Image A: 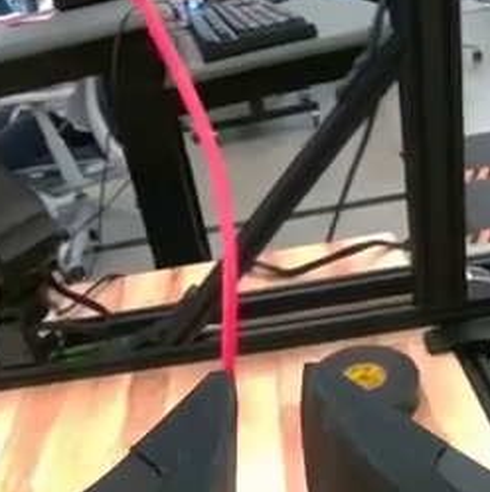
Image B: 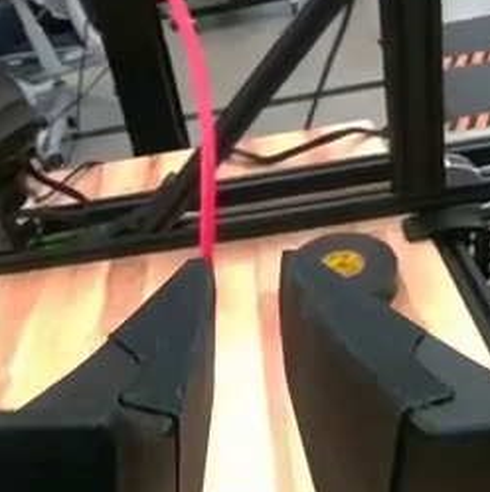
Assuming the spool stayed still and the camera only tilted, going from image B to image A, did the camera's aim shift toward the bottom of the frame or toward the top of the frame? Toward the top of the frame.
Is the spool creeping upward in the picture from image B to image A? No.
